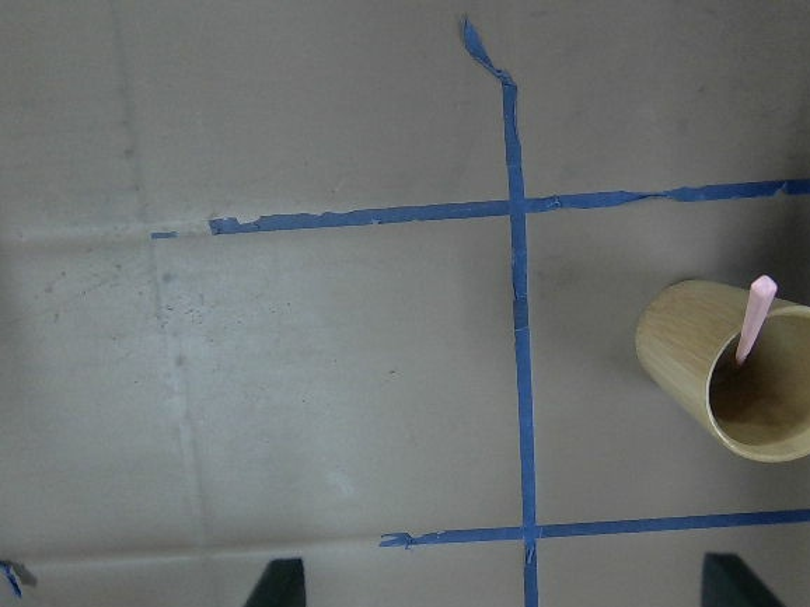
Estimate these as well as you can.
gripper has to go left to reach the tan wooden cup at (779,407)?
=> no
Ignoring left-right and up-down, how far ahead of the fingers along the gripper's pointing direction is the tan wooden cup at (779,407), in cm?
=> about 22.0cm
